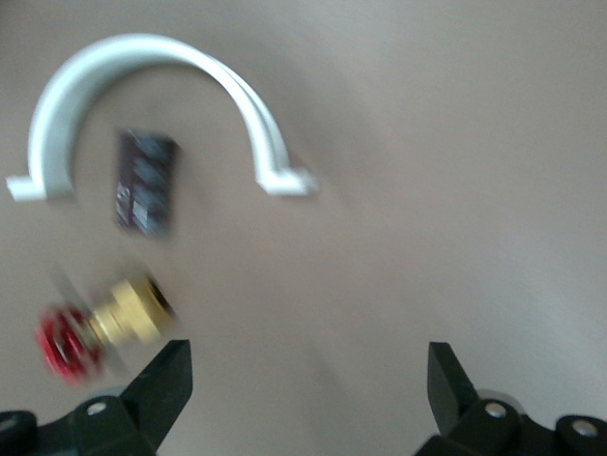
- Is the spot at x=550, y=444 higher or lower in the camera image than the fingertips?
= Lower.
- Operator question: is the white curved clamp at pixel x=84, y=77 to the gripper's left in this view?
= Yes.
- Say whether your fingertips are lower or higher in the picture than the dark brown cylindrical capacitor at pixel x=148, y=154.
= Lower.
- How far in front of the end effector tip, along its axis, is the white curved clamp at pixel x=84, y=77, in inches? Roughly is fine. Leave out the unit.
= 4
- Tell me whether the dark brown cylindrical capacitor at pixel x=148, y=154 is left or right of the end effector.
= left
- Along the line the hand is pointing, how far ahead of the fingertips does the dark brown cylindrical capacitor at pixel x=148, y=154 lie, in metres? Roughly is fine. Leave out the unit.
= 0.09
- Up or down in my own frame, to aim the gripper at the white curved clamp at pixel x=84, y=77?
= up
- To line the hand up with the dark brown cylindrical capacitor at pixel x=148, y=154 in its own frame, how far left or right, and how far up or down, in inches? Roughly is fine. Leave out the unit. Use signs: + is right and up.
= -4, 4
